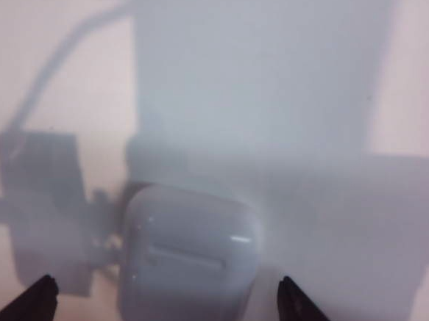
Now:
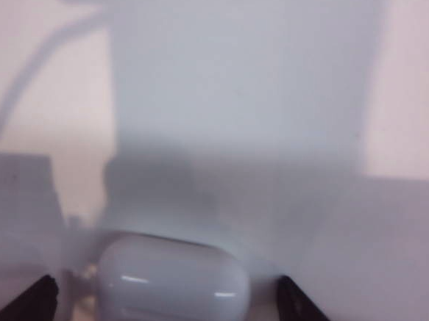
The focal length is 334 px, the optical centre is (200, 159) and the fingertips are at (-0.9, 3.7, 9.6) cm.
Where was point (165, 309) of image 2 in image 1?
[188, 247]
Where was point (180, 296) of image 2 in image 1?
[201, 236]
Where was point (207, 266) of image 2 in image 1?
[225, 214]
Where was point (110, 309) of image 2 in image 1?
[137, 249]
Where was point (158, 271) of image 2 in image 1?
[182, 214]
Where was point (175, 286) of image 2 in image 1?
[197, 227]
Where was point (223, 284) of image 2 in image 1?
[239, 230]
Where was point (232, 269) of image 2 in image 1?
[248, 219]
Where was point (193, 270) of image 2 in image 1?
[213, 216]
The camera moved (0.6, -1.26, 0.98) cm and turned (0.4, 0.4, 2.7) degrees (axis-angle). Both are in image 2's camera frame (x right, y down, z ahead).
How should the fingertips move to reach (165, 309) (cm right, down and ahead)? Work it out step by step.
In image 1: (188, 247)
Lens distortion: small
Without the rotation = (188, 247) rotated by (-0.4, -0.4, -2.7) degrees = (190, 250)
Parallax in y = 250 − 309 = -59 px
Pixels from centre = 250 − 159 = 91 px
Depth = (focal length × move down − pixels from centre × move ahead) / parallax = (334 × (-1.26) − 91 × 0.98) / (-59) = (-420.84 − 89.18) / (-59) = -510.02 / (-59) = 8.6 cm
Right of the camera = (x − centre x) × depth / focal length = (165 − 200) × 8.6 / 334 = -0.9 cm
Down from the camera = (y − centre y) × depth / focal length = (309 − 159) × 8.6 / 334 = 3.9 cm
From the fingertips = (right, down, depth) − fingertips = (-0.9, 3.9, 8.6) − (-0.9, 3.7, 9.6) = (0.0, 0.2, -1.0) cm
Between the fingers? yes
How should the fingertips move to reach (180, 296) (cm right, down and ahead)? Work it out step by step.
In image 1: (201, 236)
Lens distortion: small
Without the rotation = (201, 236) rotated by (-0.4, -0.4, -2.7) degrees = (202, 238)
Parallax in y = 238 − 296 = -58 px
Pixels from centre = 238 − 159 = 79 px
Depth = (focal length × move down − pixels from centre × move ahead) / parallax = (334 × (-1.26) − 79 × 0.98) / (-58) = (-420.84 − 77.42) / (-58) = -498.26 / (-58) = 8.6 cm
Right of the camera = (x − centre x) × depth / focal length = (180 − 200) × 8.6 / 334 = -0.5 cm
Down from the camera = (y − centre y) × depth / focal length = (296 − 159) × 8.6 / 334 = 3.5 cm
From the fingertips = (right, down, depth) − fingertips = (-0.5, 3.5, 8.6) − (-0.9, 3.7, 9.6) = (0.4, -0.2, -1.0) cm
Between the fingers? yes
